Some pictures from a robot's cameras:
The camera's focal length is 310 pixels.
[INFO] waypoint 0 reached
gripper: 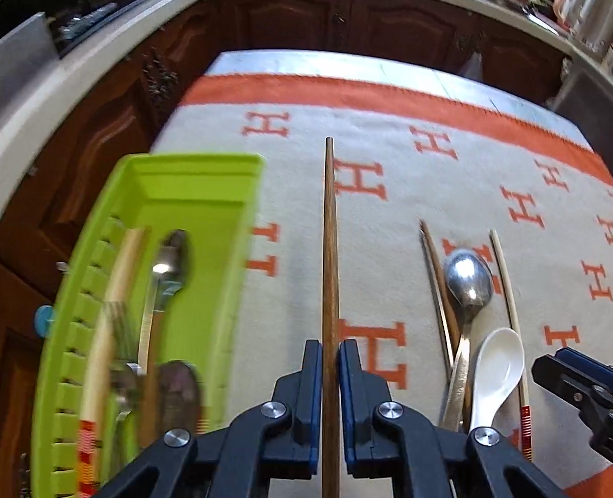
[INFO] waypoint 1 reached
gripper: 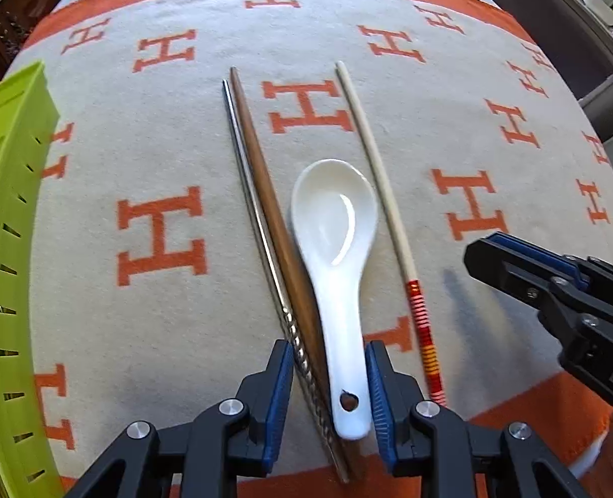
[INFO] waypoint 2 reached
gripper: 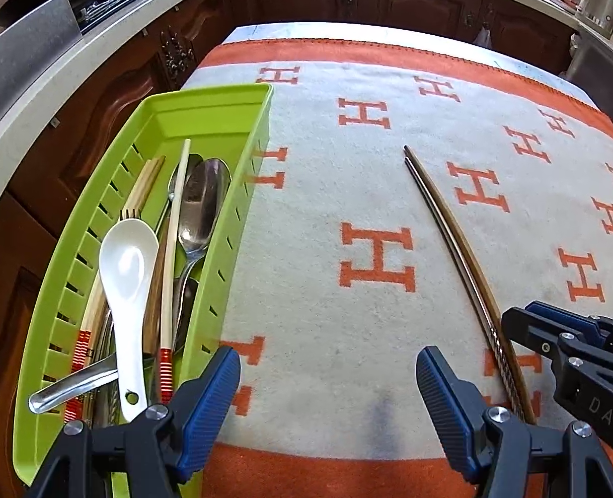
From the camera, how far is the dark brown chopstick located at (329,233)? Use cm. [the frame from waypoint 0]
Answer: 15.0
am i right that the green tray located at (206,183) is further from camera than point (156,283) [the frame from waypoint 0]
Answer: Yep
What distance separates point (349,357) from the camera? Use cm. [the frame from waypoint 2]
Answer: 15.9
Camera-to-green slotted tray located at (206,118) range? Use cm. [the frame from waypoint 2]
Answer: 23.9
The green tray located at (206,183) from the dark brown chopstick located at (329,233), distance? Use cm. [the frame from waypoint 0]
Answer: 12.6
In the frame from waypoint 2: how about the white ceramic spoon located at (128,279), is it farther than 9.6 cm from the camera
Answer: Yep
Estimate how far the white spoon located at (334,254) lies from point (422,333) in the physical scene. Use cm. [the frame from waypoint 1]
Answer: 5.7
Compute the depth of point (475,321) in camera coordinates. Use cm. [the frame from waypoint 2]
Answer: 16.4
